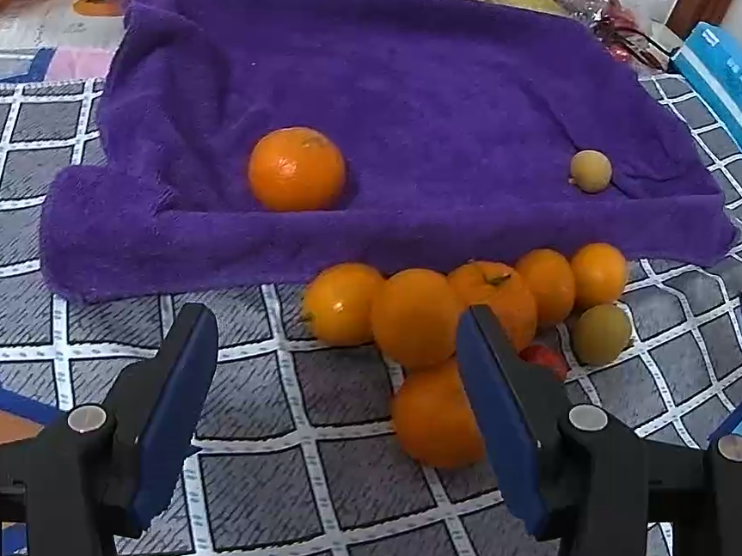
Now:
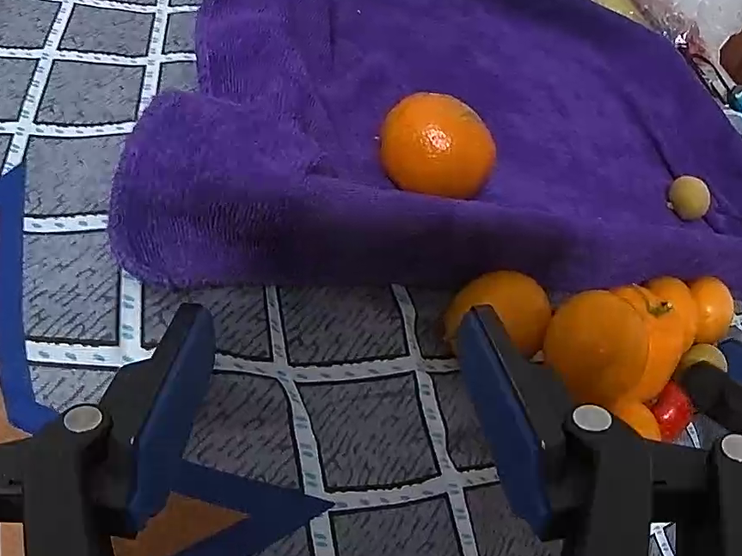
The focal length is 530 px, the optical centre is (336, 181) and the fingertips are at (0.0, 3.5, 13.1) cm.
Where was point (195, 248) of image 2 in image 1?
[99, 273]
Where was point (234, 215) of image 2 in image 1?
[115, 246]
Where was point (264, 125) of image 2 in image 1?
[129, 181]
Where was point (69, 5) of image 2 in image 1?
[16, 105]
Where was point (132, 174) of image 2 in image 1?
[49, 228]
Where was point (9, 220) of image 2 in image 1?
out of view
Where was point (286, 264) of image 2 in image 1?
[166, 277]
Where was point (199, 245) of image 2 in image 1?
[102, 270]
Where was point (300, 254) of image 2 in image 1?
[173, 269]
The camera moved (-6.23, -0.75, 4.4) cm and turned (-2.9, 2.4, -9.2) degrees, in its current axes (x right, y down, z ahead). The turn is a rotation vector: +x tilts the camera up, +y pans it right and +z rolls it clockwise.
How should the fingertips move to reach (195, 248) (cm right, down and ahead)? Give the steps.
Match in image 1: (99, 273)
Lens distortion: too large to triangulate
Estimated depth ≈ 13.1 cm
Right of the camera = (x − centre x) × depth / focal length = (195 − 336) × 13.1 / 530 = -3.5 cm
Down from the camera = (y − centre y) × depth / focal length = (248 − 181) × 13.1 / 530 = 1.7 cm
From the fingertips = (right, down, depth) − fingertips = (-3.5, 1.7, 13.1) − (0.0, 3.5, 13.1) = (-3.5, -1.8, 0.0) cm
Between the fingers? maybe
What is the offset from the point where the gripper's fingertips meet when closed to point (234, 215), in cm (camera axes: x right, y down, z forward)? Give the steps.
Match in image 1: (115, 246)
Lens distortion: too large to triangulate
Estimated depth ≈ 12.8 cm
Right of the camera = (x − centre x) × depth / focal length = (234 − 336) × 12.8 / 530 = -2.5 cm
Down from the camera = (y − centre y) × depth / focal length = (215 − 181) × 12.8 / 530 = 0.8 cm
From the fingertips = (right, down, depth) − fingertips = (-2.5, 0.8, 12.8) − (0.0, 3.5, 13.1) = (-2.5, -2.7, -0.3) cm
Between the fingers? no
